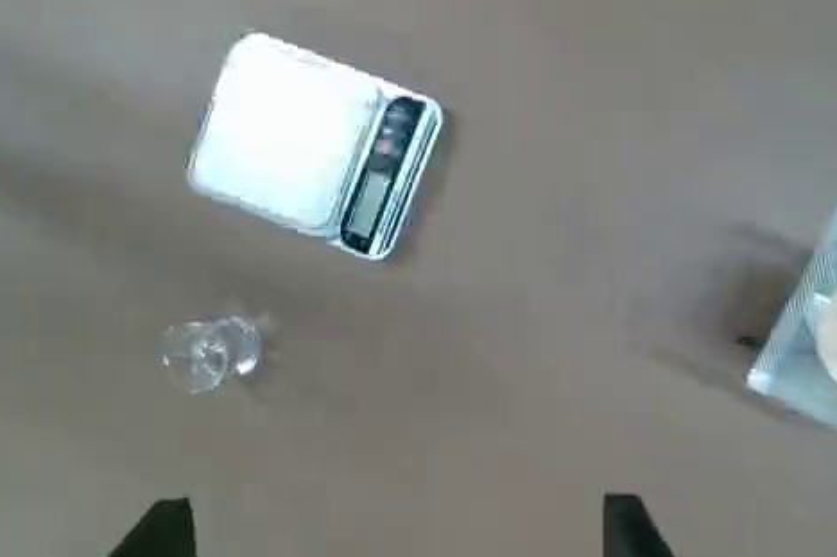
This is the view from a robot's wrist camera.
Find the true width of the balance. Use mm.
=> It's about 199mm across.
